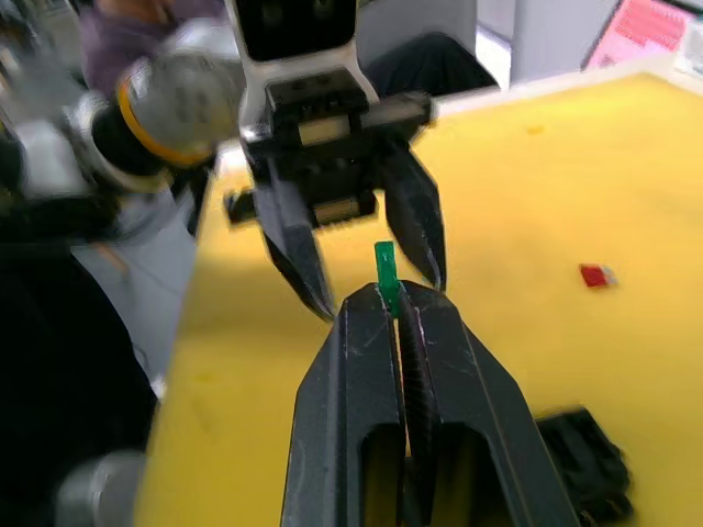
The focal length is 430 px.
farther from camera: the point at x=431, y=201 or the point at x=615, y=262? -> The point at x=615, y=262.
Which of the two, the point at x=290, y=103 or the point at x=73, y=198, is further from the camera? -> The point at x=73, y=198.
What's the camera depth reading for the point at x=290, y=246? -> 14.4 cm.
What's the z-distance of the point at x=226, y=132 from the camera? -> 25.7 cm.
how far away is the point at x=101, y=194 from the camera in this shot -> 29.0 cm.
